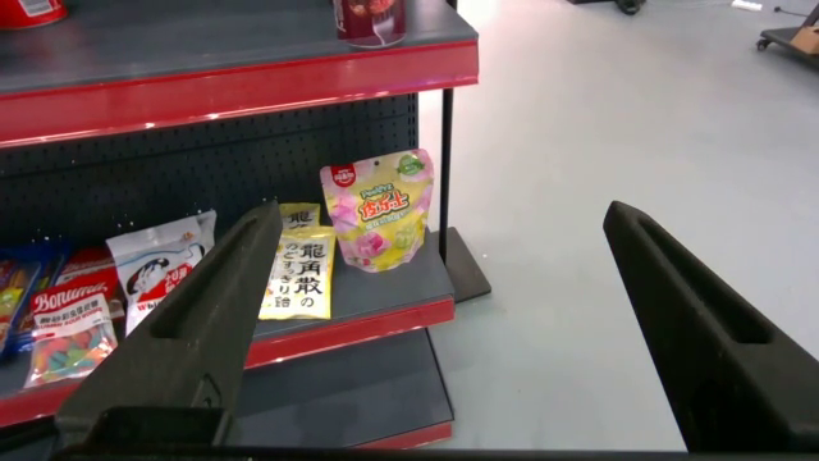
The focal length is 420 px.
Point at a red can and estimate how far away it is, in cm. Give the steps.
Position in the image: (371, 19)
Endpoints: (337, 24), (405, 24)
Size in the image = 405 - 337 = 68 px
True size ≈ 6.0 cm
Distance from the camera = focal length · true size / size in the image = 420 · 6.0 / 68 = 37.1 cm
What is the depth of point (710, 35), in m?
2.599
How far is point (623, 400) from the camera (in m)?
1.123
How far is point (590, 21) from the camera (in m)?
2.725
